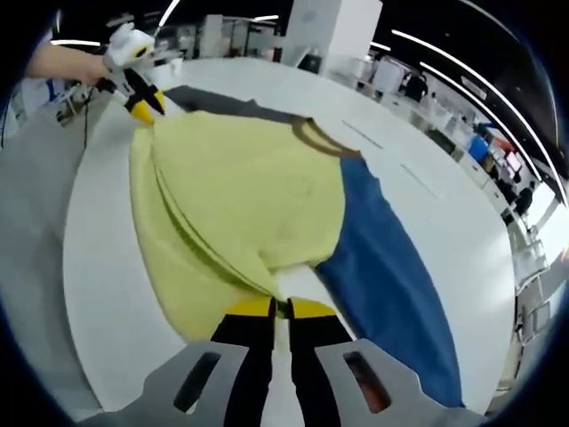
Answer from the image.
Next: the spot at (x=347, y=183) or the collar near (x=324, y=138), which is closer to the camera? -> the spot at (x=347, y=183)
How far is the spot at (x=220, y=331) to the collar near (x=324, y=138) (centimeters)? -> roughly 32.1 cm
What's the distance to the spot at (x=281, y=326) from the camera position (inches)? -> roughly 4.8 in
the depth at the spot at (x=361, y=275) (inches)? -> roughly 6.1 in
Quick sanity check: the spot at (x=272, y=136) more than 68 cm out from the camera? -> no
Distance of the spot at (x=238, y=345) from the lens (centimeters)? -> roughly 6.1 cm
